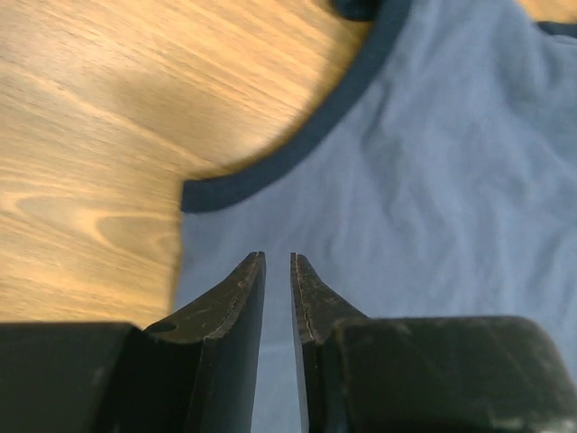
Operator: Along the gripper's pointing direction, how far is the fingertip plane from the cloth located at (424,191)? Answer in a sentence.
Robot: To be level with the cloth located at (424,191), the gripper must still advance 9.1 cm.
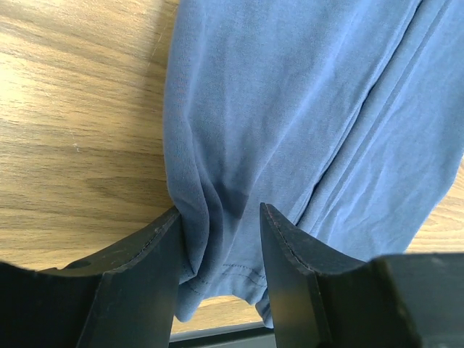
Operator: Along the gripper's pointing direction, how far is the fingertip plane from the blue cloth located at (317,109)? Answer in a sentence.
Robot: To be level with the blue cloth located at (317,109), the gripper must still advance 4.6 cm.
